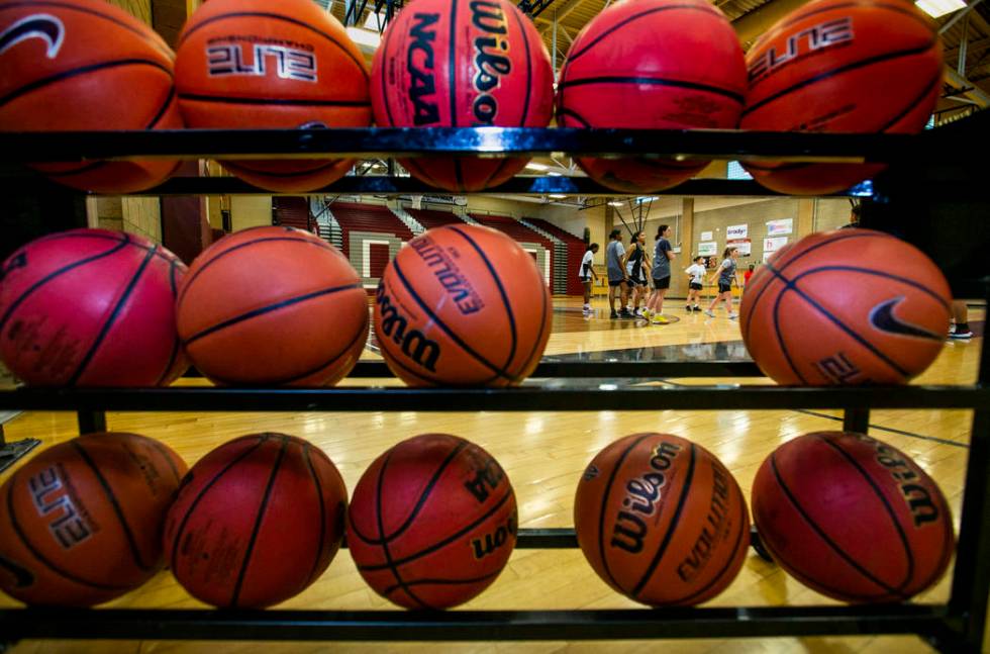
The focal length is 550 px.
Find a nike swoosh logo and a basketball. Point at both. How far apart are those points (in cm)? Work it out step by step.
Nike swoosh logo: pixel (896, 323), depth ≈ 60.2 cm
Basketball: pixel (847, 310), depth ≈ 60.7 cm
Gap in the image plane ≈ 5.3 cm
Depth gap = 60.7 − 60.2 = 0.5 cm
Total distance = √(gap in the image plane² + depth gap²) = √(5.3² + 0.5²) = 5.3 cm
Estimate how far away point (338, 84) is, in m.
0.650
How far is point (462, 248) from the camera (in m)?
0.629
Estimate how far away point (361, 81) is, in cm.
66.8
